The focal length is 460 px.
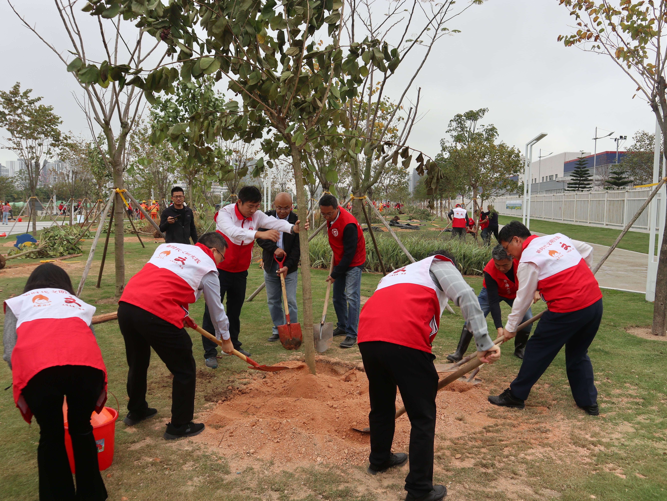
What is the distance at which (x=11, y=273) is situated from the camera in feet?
32.4

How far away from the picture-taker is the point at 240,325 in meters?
6.58

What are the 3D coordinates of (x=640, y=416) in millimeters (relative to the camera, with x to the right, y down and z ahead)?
(2492, 1349, 3727)

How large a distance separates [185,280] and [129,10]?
1828mm

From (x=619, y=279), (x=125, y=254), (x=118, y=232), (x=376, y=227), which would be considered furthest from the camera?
(x=376, y=227)

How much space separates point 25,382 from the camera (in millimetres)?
2299

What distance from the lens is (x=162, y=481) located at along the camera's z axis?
2.81 metres

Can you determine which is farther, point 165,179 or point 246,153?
point 165,179

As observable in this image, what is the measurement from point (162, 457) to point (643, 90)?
6917 millimetres

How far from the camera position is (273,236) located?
4.83 meters

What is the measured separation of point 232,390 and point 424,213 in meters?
33.0

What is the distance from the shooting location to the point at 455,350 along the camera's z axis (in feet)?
18.1

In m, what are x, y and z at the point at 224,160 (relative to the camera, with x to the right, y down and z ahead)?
(-2.62, -2.16, 10.94)

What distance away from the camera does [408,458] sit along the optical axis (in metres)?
2.93

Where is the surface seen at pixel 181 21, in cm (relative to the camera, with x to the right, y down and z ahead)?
(-110, -166, 330)

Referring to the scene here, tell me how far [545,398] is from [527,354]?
59 centimetres

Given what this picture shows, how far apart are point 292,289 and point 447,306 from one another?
256cm

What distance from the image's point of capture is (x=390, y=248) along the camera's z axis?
11.1 m

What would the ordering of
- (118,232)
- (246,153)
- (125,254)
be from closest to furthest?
(118,232), (125,254), (246,153)

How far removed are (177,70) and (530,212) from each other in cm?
3488

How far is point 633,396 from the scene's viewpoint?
4.10 m

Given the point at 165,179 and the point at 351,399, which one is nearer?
the point at 351,399

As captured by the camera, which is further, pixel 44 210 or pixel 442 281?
pixel 44 210
